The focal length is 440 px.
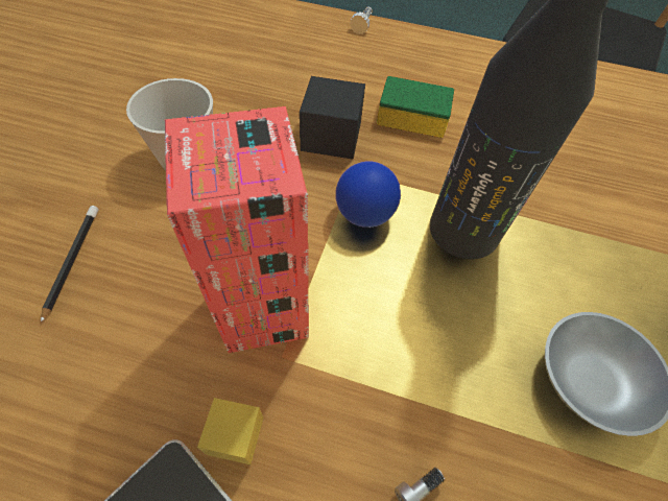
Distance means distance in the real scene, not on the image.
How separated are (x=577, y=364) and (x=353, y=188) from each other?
0.257 m

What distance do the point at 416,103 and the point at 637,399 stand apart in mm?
375

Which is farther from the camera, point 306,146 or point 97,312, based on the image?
point 306,146

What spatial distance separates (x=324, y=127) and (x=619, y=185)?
1.162 ft

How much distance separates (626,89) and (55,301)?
2.480 feet

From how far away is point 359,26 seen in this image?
2.153ft

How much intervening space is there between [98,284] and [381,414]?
0.288m

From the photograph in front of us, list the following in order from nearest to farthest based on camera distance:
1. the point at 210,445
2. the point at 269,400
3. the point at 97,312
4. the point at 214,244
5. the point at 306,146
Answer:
the point at 214,244 < the point at 210,445 < the point at 269,400 < the point at 97,312 < the point at 306,146

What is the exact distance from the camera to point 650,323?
420 millimetres

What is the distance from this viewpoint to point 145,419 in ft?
1.157

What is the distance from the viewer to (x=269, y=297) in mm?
317

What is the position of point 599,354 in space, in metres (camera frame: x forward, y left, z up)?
(0.396, -0.240, -0.094)

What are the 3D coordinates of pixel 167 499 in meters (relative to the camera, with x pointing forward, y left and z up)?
(0.316, 0.120, -0.179)

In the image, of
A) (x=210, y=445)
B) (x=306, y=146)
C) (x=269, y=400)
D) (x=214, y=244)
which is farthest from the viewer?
(x=306, y=146)

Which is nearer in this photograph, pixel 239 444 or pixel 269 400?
pixel 239 444

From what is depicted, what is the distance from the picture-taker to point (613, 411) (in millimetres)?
367

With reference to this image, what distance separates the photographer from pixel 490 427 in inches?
14.21

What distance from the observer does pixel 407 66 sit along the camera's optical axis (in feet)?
2.060

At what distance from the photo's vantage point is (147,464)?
12.89 inches

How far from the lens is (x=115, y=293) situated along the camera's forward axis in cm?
41.2

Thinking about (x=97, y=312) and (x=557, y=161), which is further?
(x=557, y=161)

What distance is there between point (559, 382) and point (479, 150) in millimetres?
210

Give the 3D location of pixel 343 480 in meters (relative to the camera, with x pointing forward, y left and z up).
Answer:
(0.335, -0.008, -0.176)
